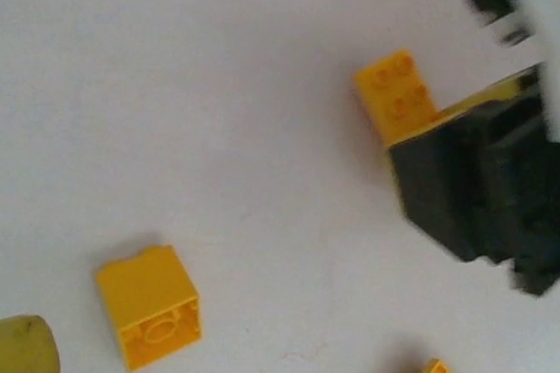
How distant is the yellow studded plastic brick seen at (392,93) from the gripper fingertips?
about 19.6 cm

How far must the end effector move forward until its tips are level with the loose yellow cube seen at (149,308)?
about 8.8 cm

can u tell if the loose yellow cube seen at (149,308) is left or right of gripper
left

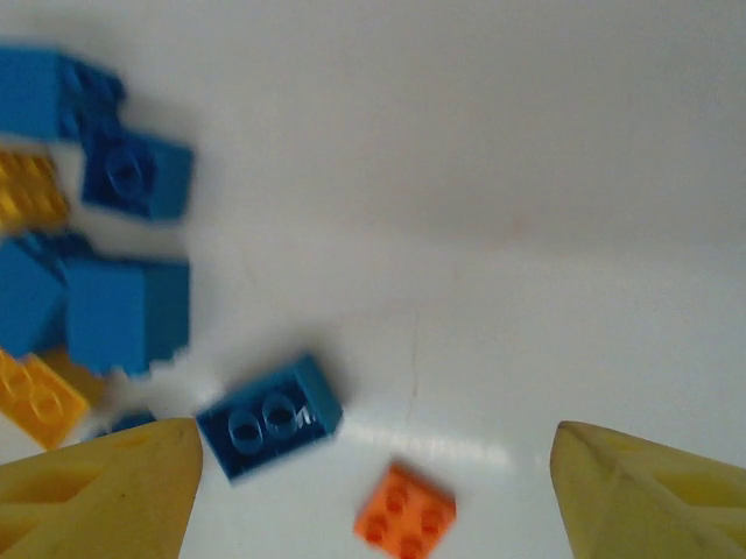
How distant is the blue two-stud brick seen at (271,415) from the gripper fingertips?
about 8.9 cm

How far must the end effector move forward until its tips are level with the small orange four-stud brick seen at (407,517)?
about 5.2 cm

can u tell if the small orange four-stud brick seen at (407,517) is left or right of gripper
right

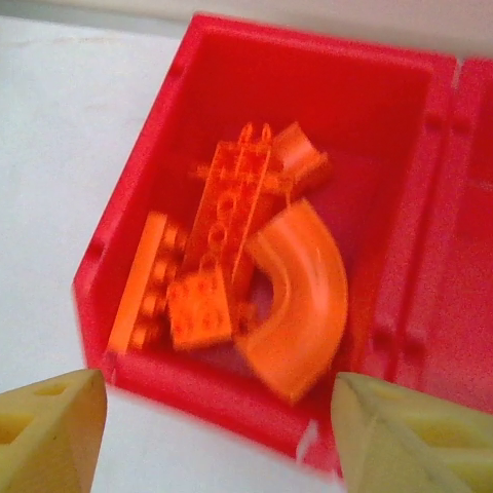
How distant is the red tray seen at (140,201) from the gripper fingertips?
about 10.3 cm

